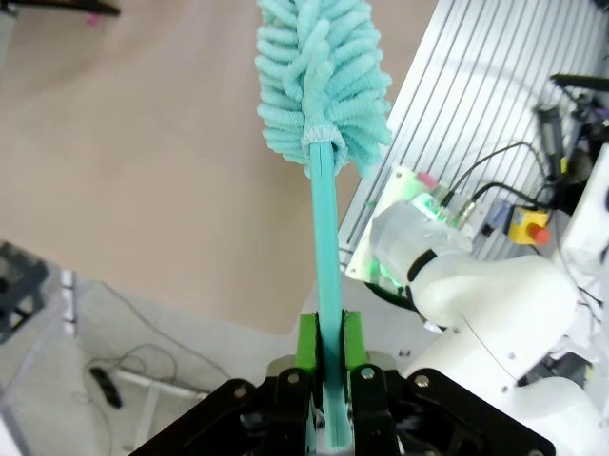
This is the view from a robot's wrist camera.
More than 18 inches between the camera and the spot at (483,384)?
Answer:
no
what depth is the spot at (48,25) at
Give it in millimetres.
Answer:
The depth is 325 millimetres.
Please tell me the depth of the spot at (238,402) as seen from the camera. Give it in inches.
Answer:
That's 4 inches.
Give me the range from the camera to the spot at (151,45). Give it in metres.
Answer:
The camera is 0.37 metres from the spot at (151,45).
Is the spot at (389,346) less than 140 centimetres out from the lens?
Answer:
no
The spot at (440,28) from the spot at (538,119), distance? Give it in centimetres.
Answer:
I'd say 30 centimetres.
